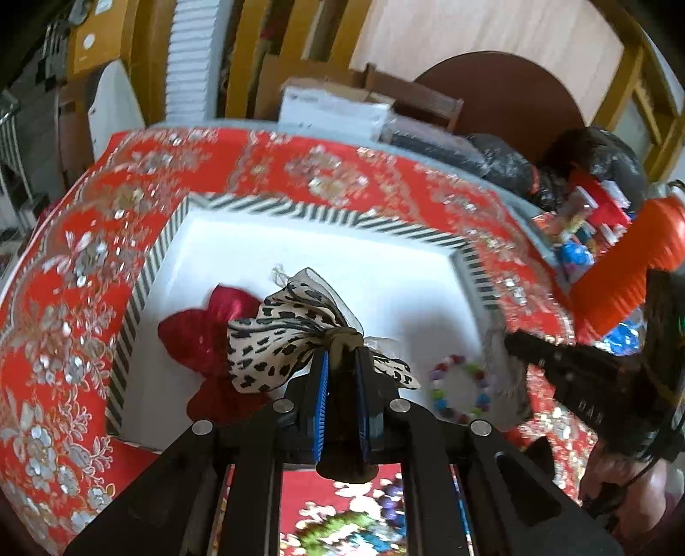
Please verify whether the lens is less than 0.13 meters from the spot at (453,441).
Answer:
yep
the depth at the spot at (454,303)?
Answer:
0.278 meters
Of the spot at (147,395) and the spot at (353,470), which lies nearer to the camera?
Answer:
the spot at (353,470)
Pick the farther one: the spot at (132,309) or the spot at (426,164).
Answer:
the spot at (426,164)
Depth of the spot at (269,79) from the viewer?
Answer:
0.680 meters
